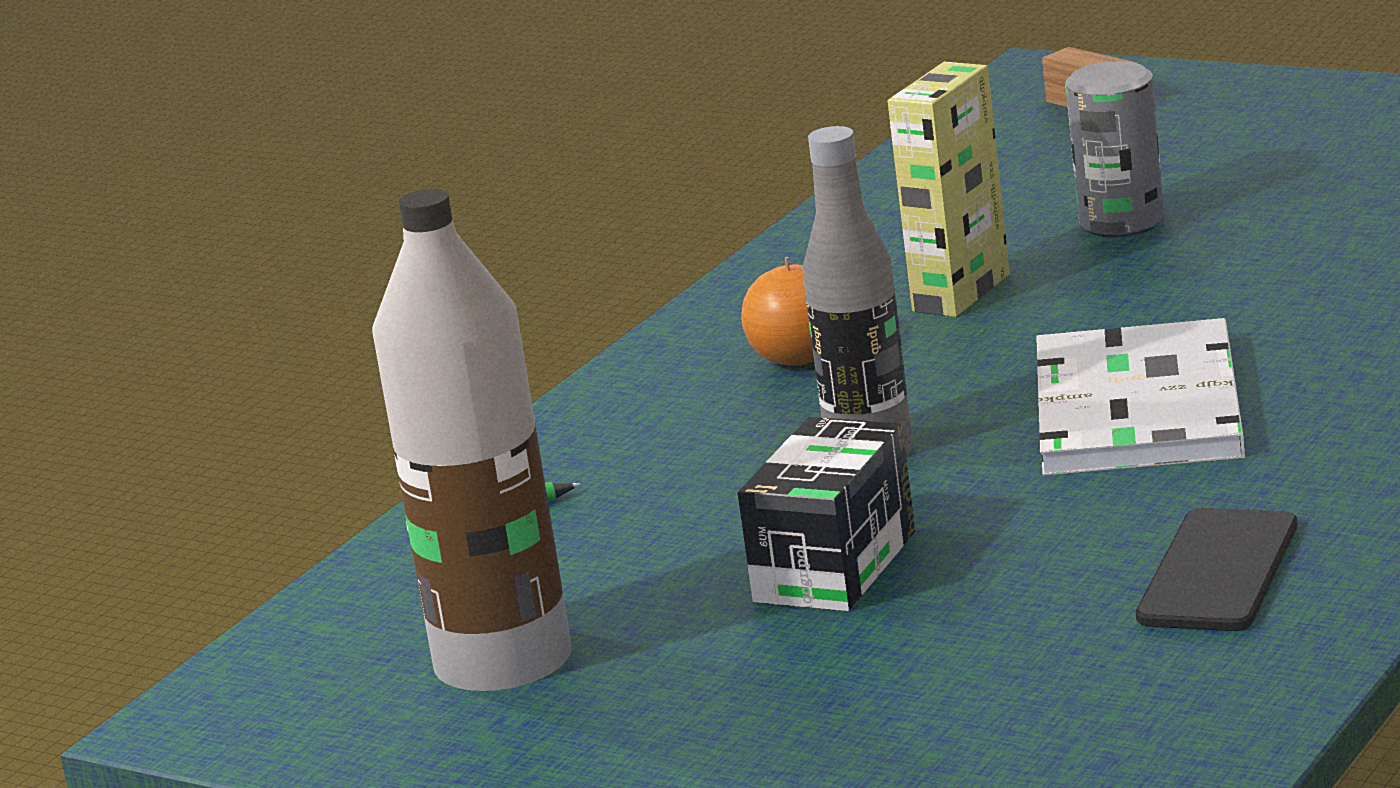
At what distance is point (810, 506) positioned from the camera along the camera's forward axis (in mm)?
2301

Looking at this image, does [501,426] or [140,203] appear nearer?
[501,426]

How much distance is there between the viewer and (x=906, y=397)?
251.8 centimetres

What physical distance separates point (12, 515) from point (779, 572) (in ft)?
6.861

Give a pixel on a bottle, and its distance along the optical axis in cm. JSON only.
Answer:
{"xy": [851, 295], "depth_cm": 246.2}

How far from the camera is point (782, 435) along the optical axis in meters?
2.579

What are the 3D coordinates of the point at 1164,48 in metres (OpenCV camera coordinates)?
(0.653, -0.485, 5.195)

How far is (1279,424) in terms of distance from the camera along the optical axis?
249.0 cm

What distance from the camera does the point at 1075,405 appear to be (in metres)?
2.519

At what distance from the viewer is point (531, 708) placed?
2.261 metres

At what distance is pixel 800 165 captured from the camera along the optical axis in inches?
195.20

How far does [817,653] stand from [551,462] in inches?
14.76

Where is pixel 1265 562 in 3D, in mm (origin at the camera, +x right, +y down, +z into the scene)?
(351, 104, 2292)

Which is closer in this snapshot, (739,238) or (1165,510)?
(1165,510)

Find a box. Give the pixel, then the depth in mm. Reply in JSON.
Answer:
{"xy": [827, 513], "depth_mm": 2298}

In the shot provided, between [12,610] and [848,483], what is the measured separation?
1911 mm

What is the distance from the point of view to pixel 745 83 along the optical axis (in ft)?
17.369

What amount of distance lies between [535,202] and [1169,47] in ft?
3.084
